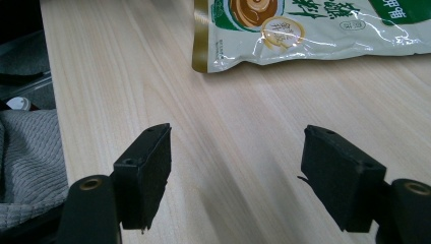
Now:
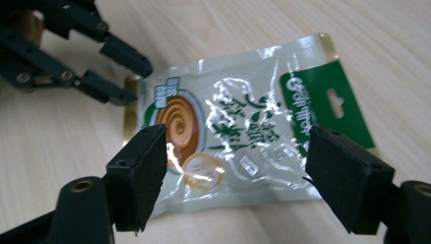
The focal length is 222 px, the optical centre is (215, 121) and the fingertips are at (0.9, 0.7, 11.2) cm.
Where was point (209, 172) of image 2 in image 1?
[290, 30]
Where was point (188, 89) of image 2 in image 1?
out of view
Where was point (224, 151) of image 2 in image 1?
[303, 17]
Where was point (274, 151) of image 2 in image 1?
[354, 23]
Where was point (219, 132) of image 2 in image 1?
[297, 3]
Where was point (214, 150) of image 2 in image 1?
[294, 15]
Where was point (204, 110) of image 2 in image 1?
out of view
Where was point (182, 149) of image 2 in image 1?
[259, 14]
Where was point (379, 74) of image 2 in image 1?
out of view
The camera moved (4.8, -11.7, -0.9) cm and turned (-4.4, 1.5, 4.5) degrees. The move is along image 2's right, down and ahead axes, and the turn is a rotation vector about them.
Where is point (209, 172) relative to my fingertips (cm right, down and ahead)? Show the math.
In image 1: (290, 30)
Lens distortion: small
Without the rotation = (290, 30) rotated by (4.4, -1.5, -4.5) degrees = (278, 5)
Shift in y = 5 - 172 = -167 px
Pixels from centre = 5 - 121 = -116 px
Depth = (focal length * move down - pixels from centre * move ahead) / shift = (222 * (-11.7) - (-116) * (-0.9)) / (-167) = (-2597.4 - 104.4) / (-167) = -2701.8 / (-167) = 16.2 cm
Right of the camera = (x - centre x) * depth / focal length = (209 - 215) * 16.2 / 222 = -0.4 cm
Down from the camera = (y - centre y) * depth / focal length = (172 - 121) * 16.2 / 222 = 3.7 cm
From the fingertips = (right, down, depth) - fingertips = (-0.4, 3.7, 16.2) - (0.9, 0.7, 11.2) = (-1.3, 3.0, 5.0) cm
Between the fingers? no
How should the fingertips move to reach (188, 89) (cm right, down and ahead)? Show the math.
In image 1: out of view, so can't triangulate
Estimated depth: about 19.2 cm
Right of the camera = (x - centre x) * depth / focal length = (188 - 215) * 19.2 / 222 = -2.3 cm
Down from the camera = (y - centre y) * depth / focal length = (89 - 121) * 19.2 / 222 = -2.8 cm
From the fingertips = (right, down, depth) - fingertips = (-2.3, -2.8, 19.2) - (0.9, 0.7, 11.2) = (-3.2, -3.5, 8.0) cm
Between the fingers? no
